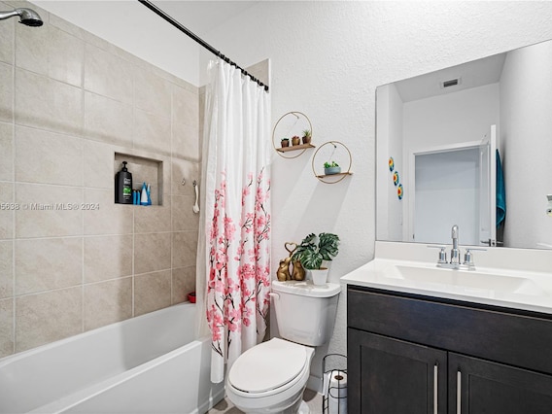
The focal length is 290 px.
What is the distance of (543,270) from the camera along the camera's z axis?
4.03 ft

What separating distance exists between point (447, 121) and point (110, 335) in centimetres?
241

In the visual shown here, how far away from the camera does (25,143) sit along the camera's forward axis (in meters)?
1.61

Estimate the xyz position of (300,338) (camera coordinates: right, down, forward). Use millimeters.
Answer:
(150, 785, 1695)

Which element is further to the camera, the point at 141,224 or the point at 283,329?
the point at 141,224

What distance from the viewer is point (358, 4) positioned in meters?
1.77

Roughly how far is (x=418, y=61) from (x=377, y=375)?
160cm

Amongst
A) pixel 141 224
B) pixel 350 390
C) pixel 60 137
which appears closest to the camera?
pixel 350 390

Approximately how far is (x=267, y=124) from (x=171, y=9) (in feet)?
4.16

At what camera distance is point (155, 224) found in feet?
7.42

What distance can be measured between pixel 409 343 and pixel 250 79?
1.78m

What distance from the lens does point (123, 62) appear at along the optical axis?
207 centimetres

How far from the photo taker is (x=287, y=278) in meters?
1.87

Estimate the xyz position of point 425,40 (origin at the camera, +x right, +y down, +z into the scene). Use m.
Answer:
(0.82, -0.91, 1.54)

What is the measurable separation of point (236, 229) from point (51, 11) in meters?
1.69

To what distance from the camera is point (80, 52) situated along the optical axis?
1.84 metres

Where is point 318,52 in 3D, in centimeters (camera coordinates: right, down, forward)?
(29, -105, 194)

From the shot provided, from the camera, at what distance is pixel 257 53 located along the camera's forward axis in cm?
227

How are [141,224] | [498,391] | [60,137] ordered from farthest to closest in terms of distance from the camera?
[141,224]
[60,137]
[498,391]

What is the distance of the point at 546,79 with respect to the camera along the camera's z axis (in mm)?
1254

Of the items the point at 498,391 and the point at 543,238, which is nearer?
the point at 498,391

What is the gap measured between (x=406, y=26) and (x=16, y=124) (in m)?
2.21

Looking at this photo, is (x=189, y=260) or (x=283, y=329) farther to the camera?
(x=189, y=260)
